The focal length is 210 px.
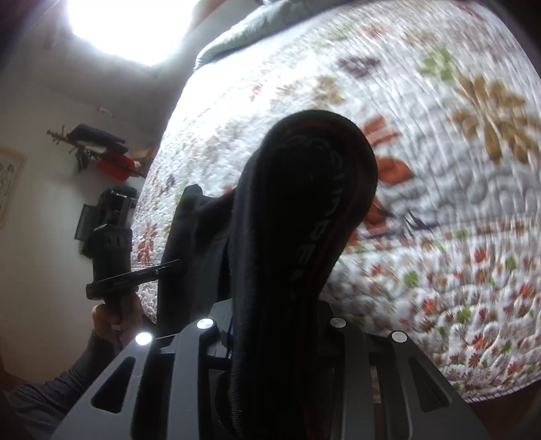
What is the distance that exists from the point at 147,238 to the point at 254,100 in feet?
1.689

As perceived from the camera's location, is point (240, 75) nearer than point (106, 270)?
No

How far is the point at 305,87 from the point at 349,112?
0.125 meters

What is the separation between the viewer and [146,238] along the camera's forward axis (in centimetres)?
59.3

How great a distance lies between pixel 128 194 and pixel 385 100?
7.410ft

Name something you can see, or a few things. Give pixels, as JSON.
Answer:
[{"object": "pants", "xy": [304, 237]}]

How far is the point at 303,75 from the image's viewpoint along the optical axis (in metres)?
0.296

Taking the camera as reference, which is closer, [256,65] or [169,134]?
[256,65]

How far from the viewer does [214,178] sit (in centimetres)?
38.0

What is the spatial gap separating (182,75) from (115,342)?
2.442 m

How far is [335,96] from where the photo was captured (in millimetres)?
227

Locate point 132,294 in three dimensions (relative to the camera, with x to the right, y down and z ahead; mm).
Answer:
(-217, 101, 262)

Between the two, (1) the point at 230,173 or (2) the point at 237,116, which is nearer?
(1) the point at 230,173

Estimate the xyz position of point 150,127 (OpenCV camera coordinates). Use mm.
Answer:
(-1646, -1418, 2257)

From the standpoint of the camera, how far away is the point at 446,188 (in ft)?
0.393

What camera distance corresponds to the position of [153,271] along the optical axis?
23.7 centimetres

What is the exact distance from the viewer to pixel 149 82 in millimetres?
1613

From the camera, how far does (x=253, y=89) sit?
0.423 meters
